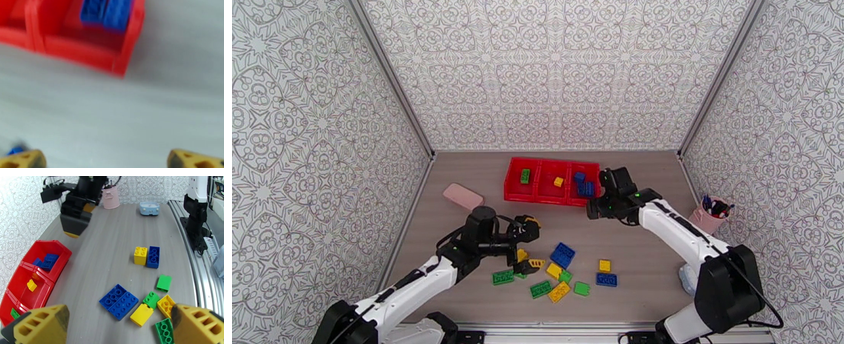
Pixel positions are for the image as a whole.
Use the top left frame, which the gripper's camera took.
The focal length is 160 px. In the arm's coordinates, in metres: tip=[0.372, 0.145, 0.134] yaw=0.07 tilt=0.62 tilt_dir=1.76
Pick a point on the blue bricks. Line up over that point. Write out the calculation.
Blue bricks: pixel (118, 9)
Where the gripper would land: (117, 129)
Error right in the image ≈ 0.005 m
Error up in the image ≈ 0.159 m
Image right, in the arm's axes = (cos(yaw), sin(yaw)) = (cos(0.07), sin(0.07)) = (0.998, 0.070)
Image up, in the arm's axes = (-sin(yaw), cos(yaw)) = (-0.070, 0.998)
Move = error right × image right + error up × image up = 0.005 × (0.998, 0.070) + 0.159 × (-0.070, 0.998) = (-0.006, 0.159) m
Goal = tip + move = (0.372, 0.145) + (-0.006, 0.159) = (0.366, 0.304) m
Length of the move = √((-0.006)² + 0.159²) = 0.159 m
Lined up before moving (within 0.02 m)? 0.159 ≥ 0.02, so no
